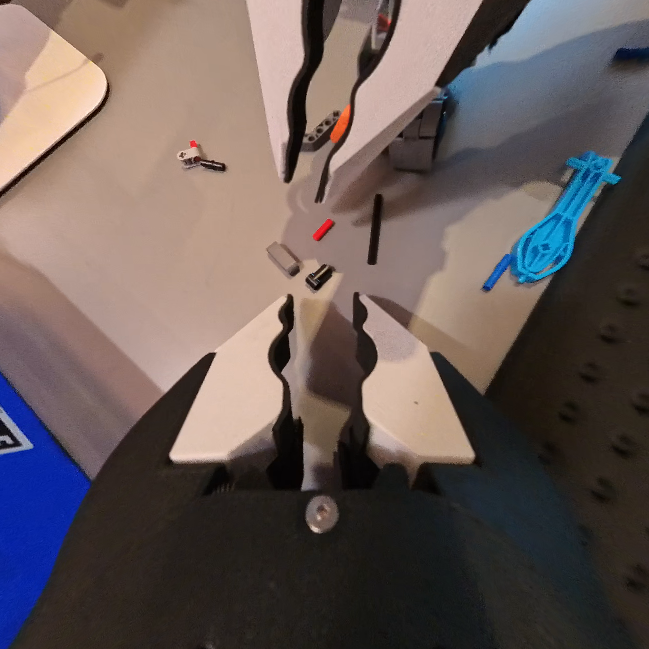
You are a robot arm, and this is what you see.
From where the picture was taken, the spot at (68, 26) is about 233 mm away.
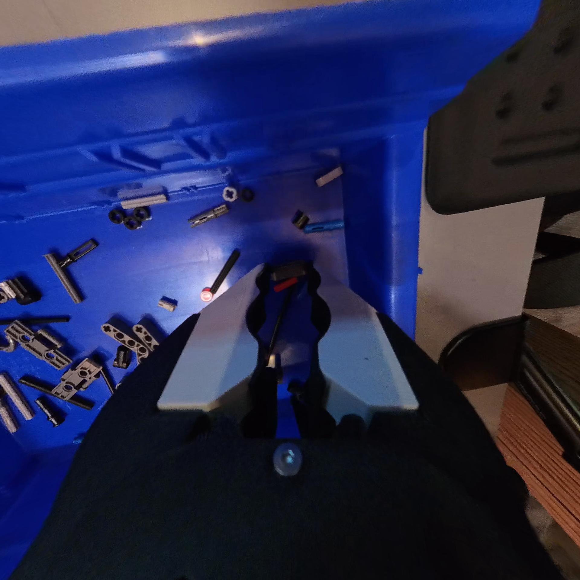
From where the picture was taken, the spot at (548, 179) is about 136 mm away.
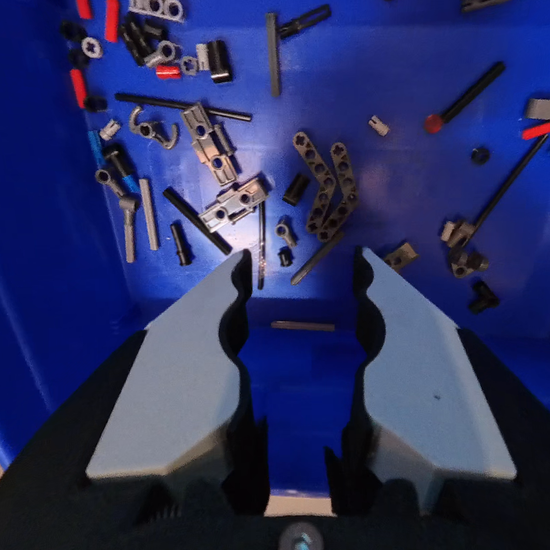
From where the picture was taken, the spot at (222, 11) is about 167 mm away.
